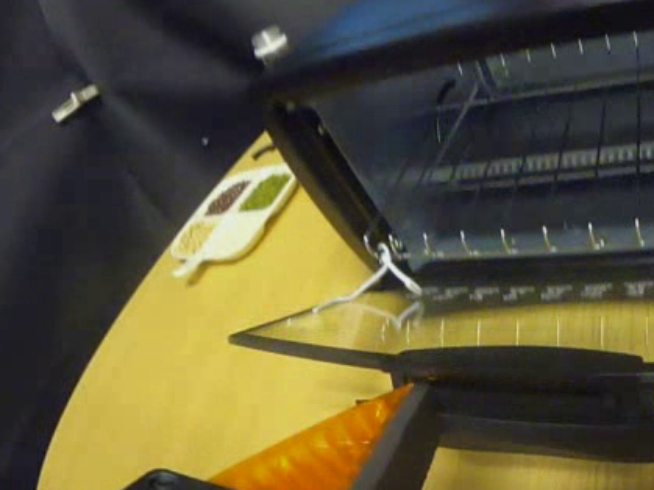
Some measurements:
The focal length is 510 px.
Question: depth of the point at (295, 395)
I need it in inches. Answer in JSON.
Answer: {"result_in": 13.2}

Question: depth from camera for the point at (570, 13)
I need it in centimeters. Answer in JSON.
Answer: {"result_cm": 13.1}

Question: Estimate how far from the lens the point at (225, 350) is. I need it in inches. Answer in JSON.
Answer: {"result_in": 16.3}

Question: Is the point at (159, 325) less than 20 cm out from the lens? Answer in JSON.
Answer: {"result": false}

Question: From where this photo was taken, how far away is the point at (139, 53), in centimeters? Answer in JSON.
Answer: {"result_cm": 81.4}

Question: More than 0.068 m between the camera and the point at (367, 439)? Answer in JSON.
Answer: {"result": true}

